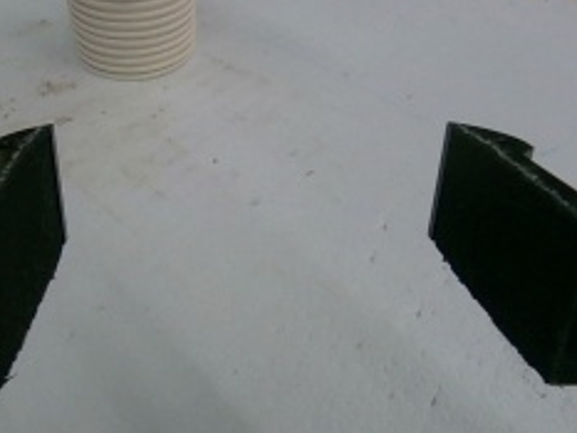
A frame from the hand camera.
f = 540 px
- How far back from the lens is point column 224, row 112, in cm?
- 27.9 cm.
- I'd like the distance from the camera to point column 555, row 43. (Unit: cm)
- 36.2 cm.
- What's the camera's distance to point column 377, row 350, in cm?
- 19.9 cm.
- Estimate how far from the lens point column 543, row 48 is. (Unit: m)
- 0.356 m.
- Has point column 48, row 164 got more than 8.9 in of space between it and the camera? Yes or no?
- No.
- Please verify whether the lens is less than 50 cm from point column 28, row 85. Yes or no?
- Yes.
